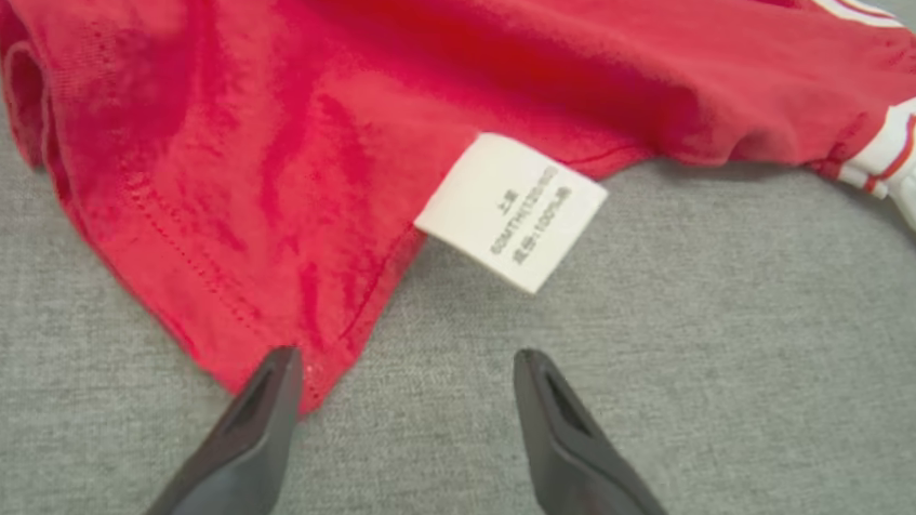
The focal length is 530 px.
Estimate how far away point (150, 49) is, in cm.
11.2
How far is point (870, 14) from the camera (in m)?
0.297
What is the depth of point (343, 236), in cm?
12.4
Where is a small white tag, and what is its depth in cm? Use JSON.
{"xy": [510, 212], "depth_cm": 10.4}
